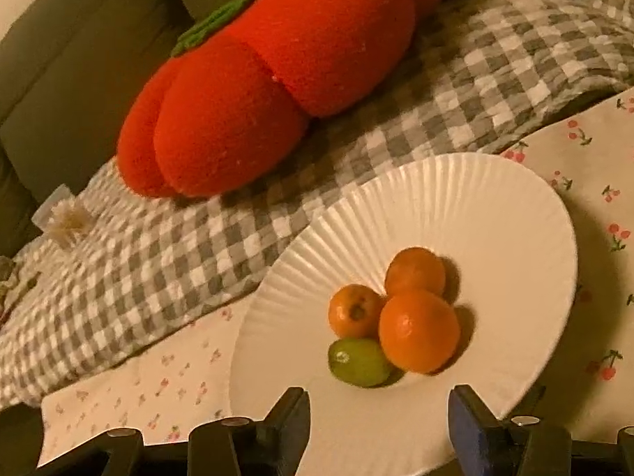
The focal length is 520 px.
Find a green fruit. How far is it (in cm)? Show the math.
Location: (360, 363)
Endpoints: (328, 362), (388, 362)
Apparent size = 388 - 328 = 60 px
Physical size: about 3.3 cm
Depth = focal length * physical size / apparent size = 520 * 3.3 / 60 = 28.6 cm
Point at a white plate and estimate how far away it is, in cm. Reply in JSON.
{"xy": [483, 211], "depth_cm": 29.0}
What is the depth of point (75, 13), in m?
0.803
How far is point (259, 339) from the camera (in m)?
0.324
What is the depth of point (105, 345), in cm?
47.7
